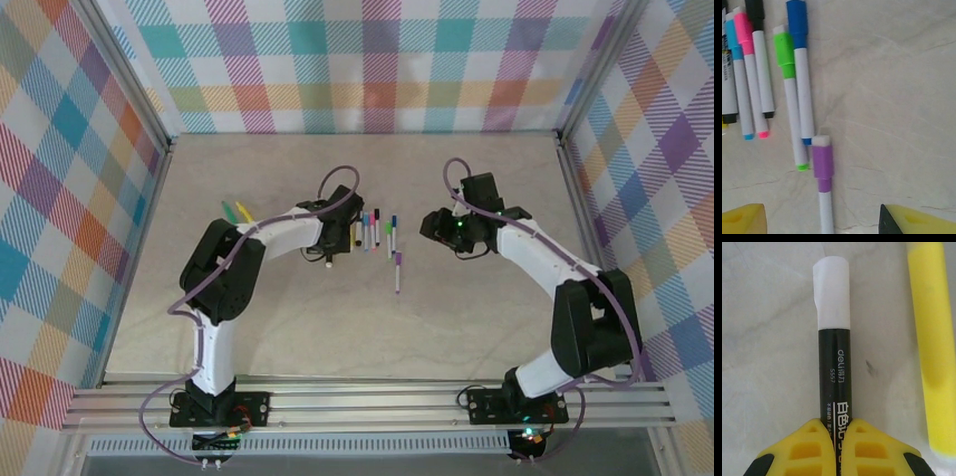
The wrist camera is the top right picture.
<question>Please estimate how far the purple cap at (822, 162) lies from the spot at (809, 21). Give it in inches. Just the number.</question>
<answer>4.2</answer>
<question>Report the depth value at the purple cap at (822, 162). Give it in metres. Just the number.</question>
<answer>0.205</answer>
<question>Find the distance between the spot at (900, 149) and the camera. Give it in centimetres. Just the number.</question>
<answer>18.4</answer>
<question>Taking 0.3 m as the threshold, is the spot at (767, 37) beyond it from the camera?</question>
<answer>No.</answer>
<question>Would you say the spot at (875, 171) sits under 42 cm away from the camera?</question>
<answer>Yes.</answer>
